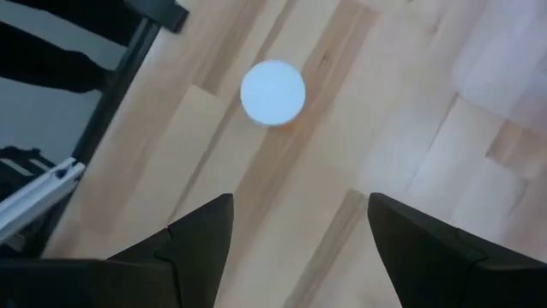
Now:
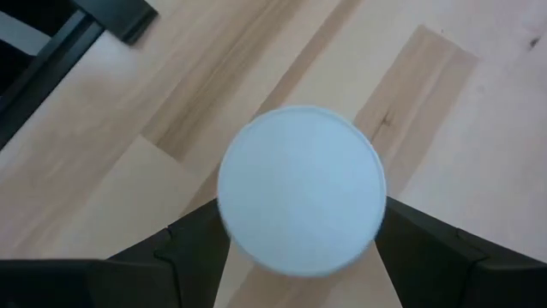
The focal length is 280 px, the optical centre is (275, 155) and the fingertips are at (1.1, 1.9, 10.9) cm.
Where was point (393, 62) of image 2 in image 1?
[327, 21]
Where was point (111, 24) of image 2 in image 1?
[164, 21]
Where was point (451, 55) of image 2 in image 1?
[361, 12]
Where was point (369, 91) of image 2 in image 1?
[315, 41]
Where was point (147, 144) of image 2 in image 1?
[196, 89]
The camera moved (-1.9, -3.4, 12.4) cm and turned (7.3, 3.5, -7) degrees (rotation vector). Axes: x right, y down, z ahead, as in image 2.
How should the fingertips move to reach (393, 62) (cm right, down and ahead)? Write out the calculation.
Same point in image 1: (327, 21)
Lens distortion: small
Without the rotation = (327, 21) rotated by (-7.3, -3.5, 7) degrees = (320, 69)
Parallax in x = 320 − 393 = -73 px
Pixels from centre = 320 − 275 = 45 px
Depth = (focal length × move right − pixels from centre × move ahead) / parallax = (280 × (-1.9) − 45 × 12.4) / (-73) = (-532 − 558) / (-73) = -1090 / (-73) = 14.9 cm
Right of the camera = (x − centre x) × depth / focal length = (393 − 275) × 14.9 / 280 = 6.3 cm
Down from the camera = (y − centre y) × depth / focal length = (62 − 155) × 14.9 / 280 = -4.9 cm
From the fingertips = (right, down, depth) − fingertips = (6.3, -4.9, 14.9) − (1.1, 1.9, 10.9) = (5.2, -6.8, 4.0) cm
Is that point where the fingertips would close? no
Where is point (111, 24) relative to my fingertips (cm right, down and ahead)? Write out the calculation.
Same point in image 1: (164, 21)
Lens distortion: small
Without the rotation = (164, 21) rotated by (-7.3, -3.5, 7) degrees = (165, 47)
Parallax in x = 165 − 111 = 54 px
Pixels from centre = 165 − 275 = -110 px
Depth = (focal length × move right − pixels from centre × move ahead) / parallax = (280 × (-1.9) − (-110) × 12.4) / 54 = (-532 − (-1364)) / 54 = 832 / 54 = 15.4 cm
Right of the camera ≈ -9.2 cm
Down from the camera ≈ -7.3 cm
From the fingertips = (right, down, depth) − fingertips = (-9.2, -7.3, 15.4) − (1.1, 1.9, 10.9) = (-10.3, -9.2, 4.5) cm
Is that point where the fingertips would close? no
